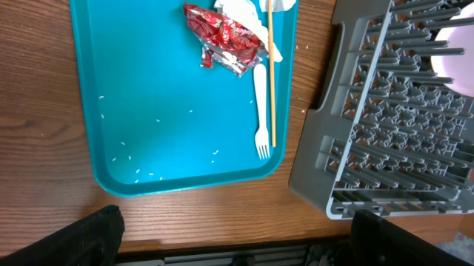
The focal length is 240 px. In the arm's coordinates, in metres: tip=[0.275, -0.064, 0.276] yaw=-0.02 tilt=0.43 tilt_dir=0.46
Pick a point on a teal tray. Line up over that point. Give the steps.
Teal tray: at (153, 157)
Where the gripper would land: (163, 109)
Gap right in the image ≈ -0.020 m
Gap up in the image ≈ -0.072 m
Image right, in the arm's axes = (cos(yaw), sin(yaw)) = (cos(-0.02), sin(-0.02)) = (1.000, -0.020)
Image up, in the arm's axes = (-sin(yaw), cos(yaw)) = (0.020, 1.000)
Move = gap right × image right + gap up × image up = -0.020 × (1.000, -0.020) + (-0.072) × (0.020, 1.000) = (-0.021, -0.072) m
New position = tip + move = (0.275, -0.064) + (-0.021, -0.072) = (0.254, -0.136) m
Distance to move = √((-0.021)² + (-0.072)²) = 0.075 m
Lined up already (within 0.02 m)? 0.075 ≥ 0.02, so no
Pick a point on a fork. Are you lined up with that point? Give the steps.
Fork: at (262, 143)
Where the gripper would land: (163, 109)
Gap right in the image ≈ 0.160 m
Gap up in the image ≈ -0.068 m
Image right, in the arm's axes = (cos(yaw), sin(yaw)) = (cos(-0.02), sin(-0.02)) = (1.000, -0.020)
Image up, in the arm's axes = (-sin(yaw), cos(yaw)) = (0.020, 1.000)
Move = gap right × image right + gap up × image up = 0.160 × (1.000, -0.020) + (-0.068) × (0.020, 1.000) = (0.159, -0.071) m
New position = tip + move = (0.275, -0.064) + (0.159, -0.071) = (0.434, -0.135) m
Distance to move = √(0.159² + (-0.071)²) = 0.174 m
Lined up (within 0.02 m)? 0.174 ≥ 0.02, so no
